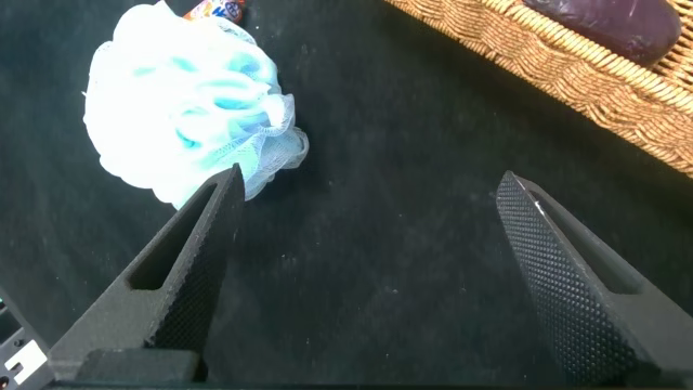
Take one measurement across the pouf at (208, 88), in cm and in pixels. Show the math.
Actual size ≈ 12.3 cm
Endpoints: (154, 192), (240, 28)
Size in the image = √((240 − 154)² + (192 − 28)²) = 185 px
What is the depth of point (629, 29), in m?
0.191
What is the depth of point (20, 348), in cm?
38.6
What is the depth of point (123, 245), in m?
0.331
